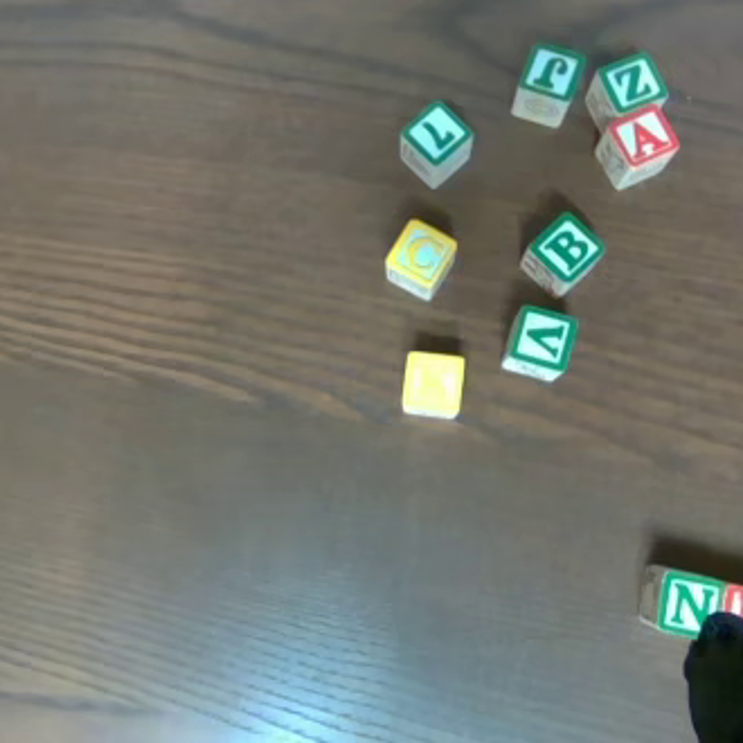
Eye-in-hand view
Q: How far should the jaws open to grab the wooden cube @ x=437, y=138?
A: about 3.8cm
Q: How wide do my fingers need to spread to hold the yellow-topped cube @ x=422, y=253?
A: about 3.3cm
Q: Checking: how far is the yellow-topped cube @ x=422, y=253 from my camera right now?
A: about 39.8cm
